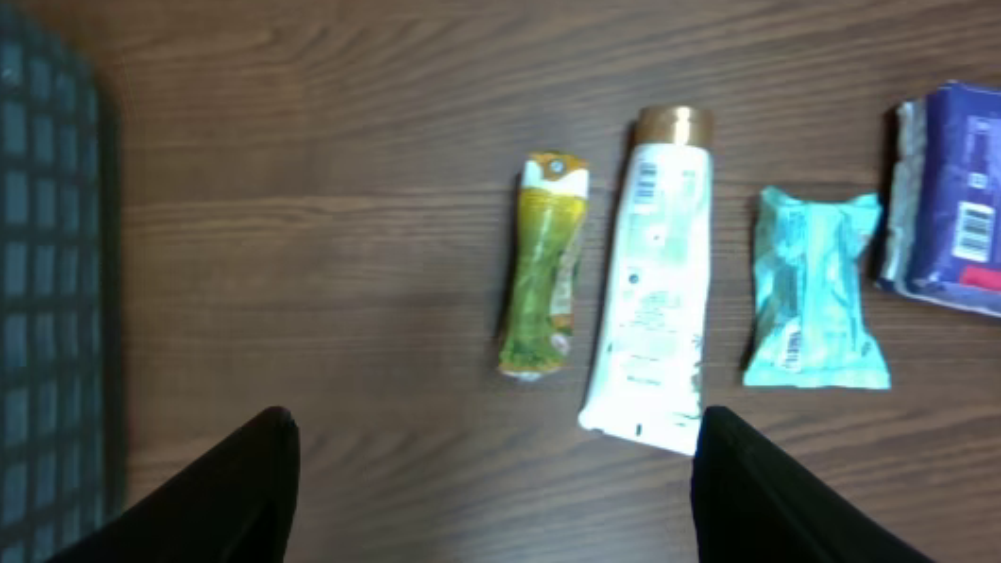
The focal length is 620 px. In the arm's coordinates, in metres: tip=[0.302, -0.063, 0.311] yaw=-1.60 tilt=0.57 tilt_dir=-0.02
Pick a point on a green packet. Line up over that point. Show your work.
Green packet: at (816, 346)
Where the gripper would land: (486, 330)
Gap right in the picture ≈ 0.206 m
Gap up in the picture ≈ -0.008 m
Picture right, in the arm's axes = (cos(yaw), sin(yaw)) = (cos(-1.60), sin(-1.60)) = (-0.029, -1.000)
Picture up, in the arm's axes = (-sin(yaw), cos(yaw)) = (1.000, -0.029)
Move = gap right * picture right + gap up * picture up = 0.206 * (-0.029, -1.000) + (-0.008) * (1.000, -0.029) = (-0.014, -0.206) m
Target = tip + move = (0.302, -0.063) + (-0.014, -0.206) = (0.288, -0.269) m
Length of the move = sqrt((-0.014)^2 + (-0.206)^2) = 0.206 m
Lined up before moving (within 0.02 m)? 0.206 >= 0.02, so no
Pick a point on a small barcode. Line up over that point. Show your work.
Small barcode: at (977, 214)
Where the gripper would land: (486, 330)
Gap right in the picture ≈ 0.287 m
Gap up in the picture ≈ 0.071 m
Picture right, in the arm's axes = (cos(yaw), sin(yaw)) = (cos(-1.60), sin(-1.60)) = (-0.029, -1.000)
Picture up, in the arm's axes = (-sin(yaw), cos(yaw)) = (1.000, -0.029)
Move = gap right * picture right + gap up * picture up = 0.287 * (-0.029, -1.000) + 0.071 * (1.000, -0.029) = (0.063, -0.289) m
Target = tip + move = (0.302, -0.063) + (0.063, -0.289) = (0.365, -0.352) m
Length of the move = sqrt(0.063^2 + (-0.289)^2) = 0.296 m
Lined up before moving (within 0.02 m)? 0.296 >= 0.02, so no
